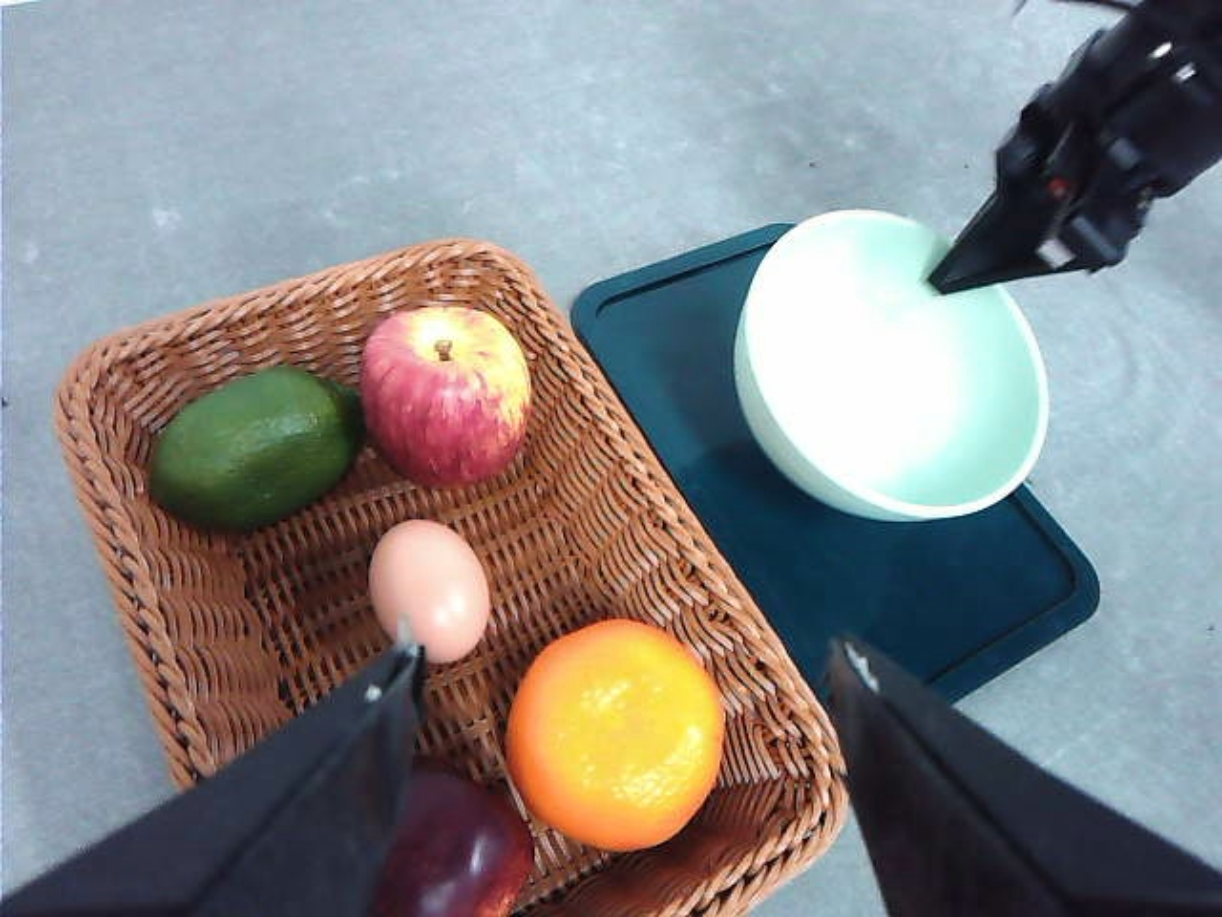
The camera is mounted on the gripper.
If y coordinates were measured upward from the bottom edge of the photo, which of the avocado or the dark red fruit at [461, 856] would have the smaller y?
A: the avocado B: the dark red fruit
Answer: B
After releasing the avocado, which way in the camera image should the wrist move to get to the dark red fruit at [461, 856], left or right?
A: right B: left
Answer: A
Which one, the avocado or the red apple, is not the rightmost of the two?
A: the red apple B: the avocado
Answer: B
